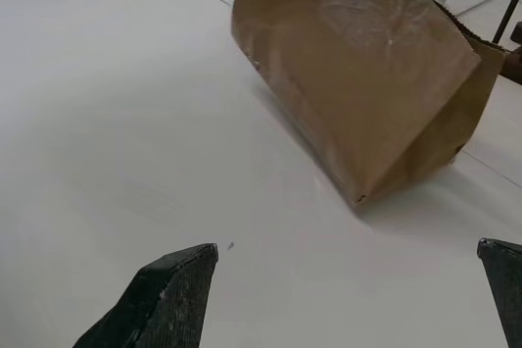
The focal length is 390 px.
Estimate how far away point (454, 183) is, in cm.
31.7
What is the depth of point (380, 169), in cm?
25.2
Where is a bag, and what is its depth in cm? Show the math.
Position in the image: (384, 81)
Opposite edges: (289, 112), (439, 7)
Size in pixels = √((439 - 289)² + (112 - 7)²) = 183 px
True size ≈ 12.6 cm
Depth = focal length · true size / size in pixels = 390 · 12.6 / 183 = 26.9 cm
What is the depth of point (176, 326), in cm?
7.7
